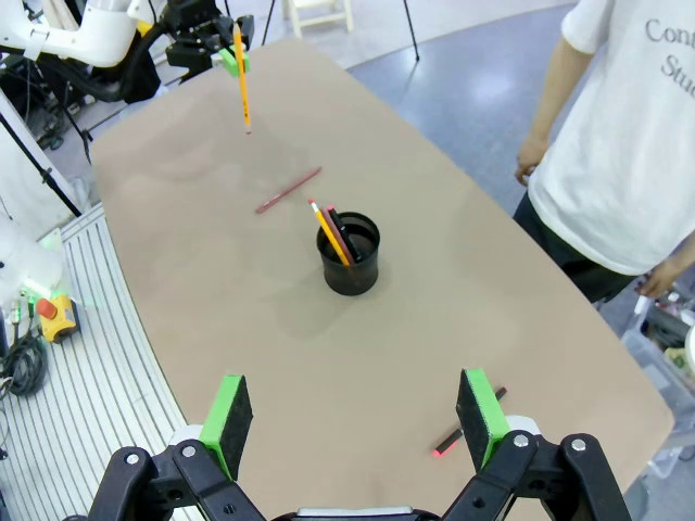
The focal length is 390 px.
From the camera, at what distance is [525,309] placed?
21.85 inches

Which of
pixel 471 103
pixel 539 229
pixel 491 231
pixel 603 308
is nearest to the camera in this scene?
pixel 491 231

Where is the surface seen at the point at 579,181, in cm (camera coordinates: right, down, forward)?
(42.9, -16.7, 63.2)

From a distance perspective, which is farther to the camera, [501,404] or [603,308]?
[603,308]

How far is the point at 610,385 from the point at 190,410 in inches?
24.71

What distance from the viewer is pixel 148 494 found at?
0.082 m

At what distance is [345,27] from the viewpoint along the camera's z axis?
2.566 m

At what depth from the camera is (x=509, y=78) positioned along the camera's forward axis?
224.4 cm

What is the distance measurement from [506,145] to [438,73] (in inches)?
28.24

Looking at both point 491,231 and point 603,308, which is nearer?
point 491,231

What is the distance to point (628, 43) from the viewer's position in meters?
0.407

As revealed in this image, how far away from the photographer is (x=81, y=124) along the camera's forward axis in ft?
7.242

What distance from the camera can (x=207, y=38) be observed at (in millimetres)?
420

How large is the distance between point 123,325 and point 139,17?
58.2 centimetres

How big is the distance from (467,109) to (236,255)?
1.960 metres

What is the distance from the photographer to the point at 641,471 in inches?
16.64

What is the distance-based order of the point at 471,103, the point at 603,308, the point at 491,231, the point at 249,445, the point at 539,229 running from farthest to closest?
the point at 471,103
the point at 603,308
the point at 539,229
the point at 491,231
the point at 249,445

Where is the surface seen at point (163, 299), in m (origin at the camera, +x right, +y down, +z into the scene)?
(-0.301, 0.045, 0.593)

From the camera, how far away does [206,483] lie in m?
0.081

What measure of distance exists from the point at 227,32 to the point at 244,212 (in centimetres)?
31.0

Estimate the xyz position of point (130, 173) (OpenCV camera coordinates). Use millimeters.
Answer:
(-456, -207, 724)

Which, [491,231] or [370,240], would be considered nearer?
[370,240]

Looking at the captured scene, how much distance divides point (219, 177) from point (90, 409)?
53.4 centimetres
